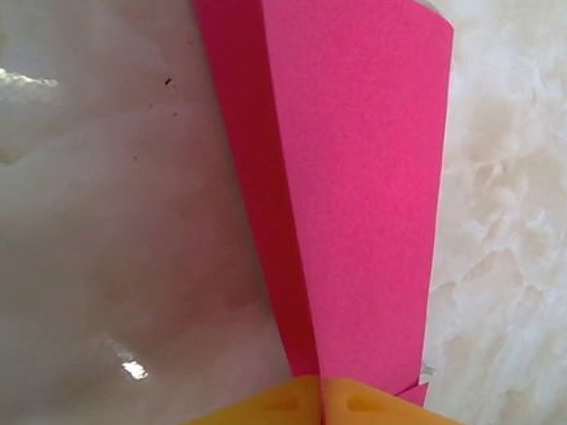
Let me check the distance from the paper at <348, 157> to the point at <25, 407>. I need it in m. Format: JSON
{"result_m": 0.084}
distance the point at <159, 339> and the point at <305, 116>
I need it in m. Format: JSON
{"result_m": 0.056}
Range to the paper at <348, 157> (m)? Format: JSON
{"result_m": 0.123}
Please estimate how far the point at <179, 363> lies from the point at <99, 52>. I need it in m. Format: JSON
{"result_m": 0.065}
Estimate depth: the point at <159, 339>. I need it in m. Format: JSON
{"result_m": 0.109}
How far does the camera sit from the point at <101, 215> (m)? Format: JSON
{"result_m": 0.095}
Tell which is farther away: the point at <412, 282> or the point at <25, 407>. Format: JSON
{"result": "point at <412, 282>"}
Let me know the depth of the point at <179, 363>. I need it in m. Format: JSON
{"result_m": 0.113}
